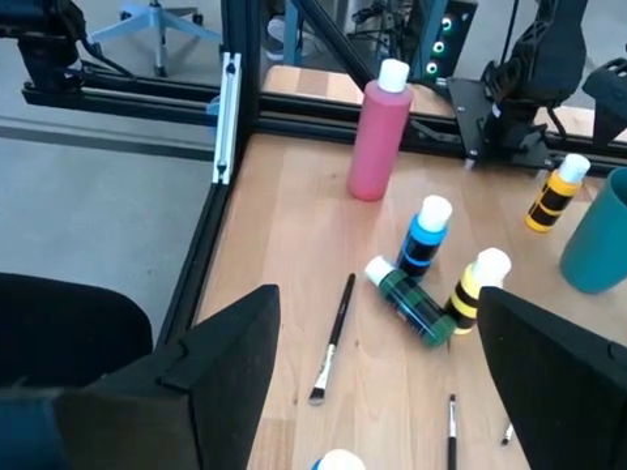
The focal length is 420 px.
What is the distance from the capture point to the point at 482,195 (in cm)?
53.9

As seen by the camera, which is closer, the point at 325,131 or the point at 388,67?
the point at 388,67

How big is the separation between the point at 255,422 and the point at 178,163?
70.02 inches

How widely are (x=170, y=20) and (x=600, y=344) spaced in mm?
2587

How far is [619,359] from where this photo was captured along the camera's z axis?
64mm

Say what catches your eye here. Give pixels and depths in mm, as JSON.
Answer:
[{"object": "office chair", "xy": [158, 26], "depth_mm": 2209}]

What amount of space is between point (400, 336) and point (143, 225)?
1.33m

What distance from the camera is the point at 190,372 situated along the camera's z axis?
65mm

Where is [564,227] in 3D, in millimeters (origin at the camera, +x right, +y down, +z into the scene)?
(316, -9, 511)

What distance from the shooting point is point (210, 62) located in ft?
7.63

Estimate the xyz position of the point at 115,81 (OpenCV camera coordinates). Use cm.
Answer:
(-26.7, -20.8, 59.2)

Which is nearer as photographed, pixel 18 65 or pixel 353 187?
pixel 353 187

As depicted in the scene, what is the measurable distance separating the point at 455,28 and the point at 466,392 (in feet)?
6.86

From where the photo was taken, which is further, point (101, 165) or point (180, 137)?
point (180, 137)

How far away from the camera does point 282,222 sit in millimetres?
479

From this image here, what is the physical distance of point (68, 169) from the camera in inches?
66.35

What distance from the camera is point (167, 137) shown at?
186.3 cm

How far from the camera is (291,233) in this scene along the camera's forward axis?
1.541ft
